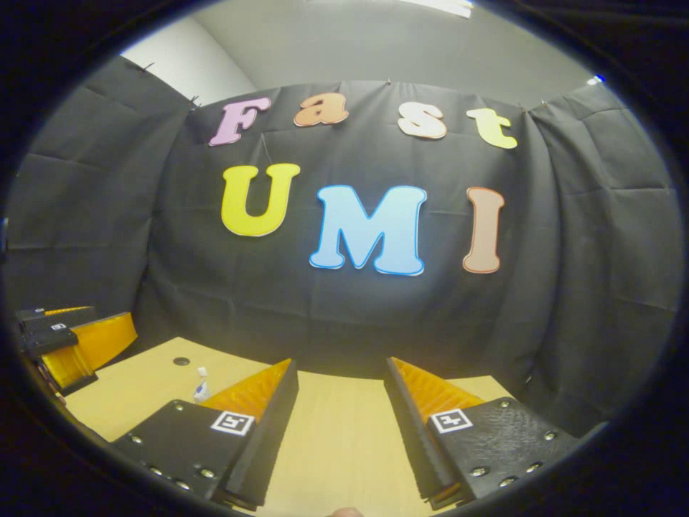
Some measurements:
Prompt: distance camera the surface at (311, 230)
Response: approximately 69.3 centimetres

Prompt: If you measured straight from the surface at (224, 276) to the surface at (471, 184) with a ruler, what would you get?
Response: approximately 90.4 centimetres

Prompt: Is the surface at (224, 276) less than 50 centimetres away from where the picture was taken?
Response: no

